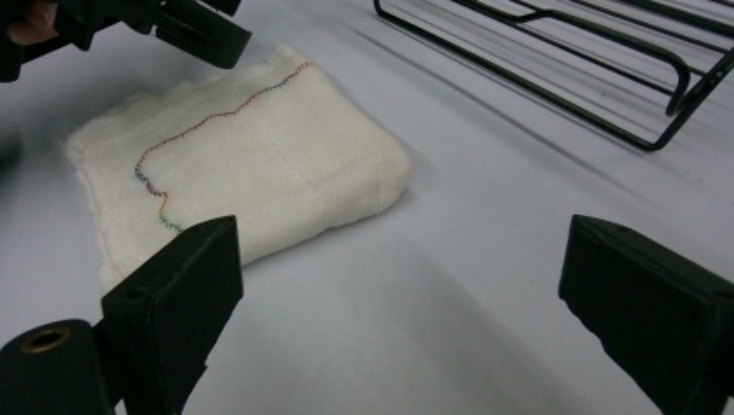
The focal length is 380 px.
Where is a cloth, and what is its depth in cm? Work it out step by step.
Position in the image: (253, 146)
Opposite edges: (96, 212), (367, 118)
Apparent size = sqrt((367 - 96)^2 + (212 - 118)^2) = 287 px
True size ≈ 14.1 cm
Depth = focal length * true size / apparent size = 380 * 14.1 / 287 = 18.7 cm
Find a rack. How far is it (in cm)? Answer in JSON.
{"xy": [646, 28], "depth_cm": 22.6}
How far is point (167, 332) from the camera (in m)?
0.06
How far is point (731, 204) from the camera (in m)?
0.16
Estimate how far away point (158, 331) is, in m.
0.06
